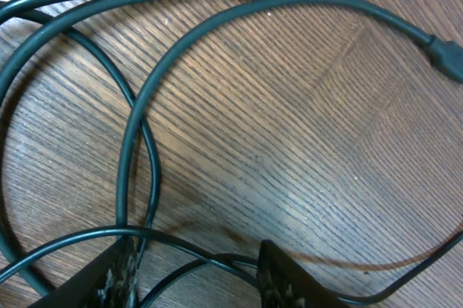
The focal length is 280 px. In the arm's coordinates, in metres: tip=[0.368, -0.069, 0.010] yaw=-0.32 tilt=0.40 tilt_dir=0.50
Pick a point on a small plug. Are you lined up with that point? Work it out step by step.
Small plug: at (452, 60)
Going straight down, the gripper lands at: (183, 226)
Gap right in the picture ≈ 0.131 m
Gap up in the picture ≈ 0.074 m
Picture right, in the arm's axes = (cos(yaw), sin(yaw)) = (cos(-0.32), sin(-0.32)) = (0.949, -0.315)
Picture up, in the arm's axes = (-sin(yaw), cos(yaw)) = (0.315, 0.949)
Move = gap right × picture right + gap up × picture up = 0.131 × (0.949, -0.315) + 0.074 × (0.315, 0.949) = (0.148, 0.029) m
Goal = tip + move = (0.368, -0.069) + (0.148, 0.029) = (0.516, -0.040) m
Length of the move = √(0.148² + 0.029²) = 0.151 m
Lined up (within 0.02 m)? 0.151 ≥ 0.02, so no
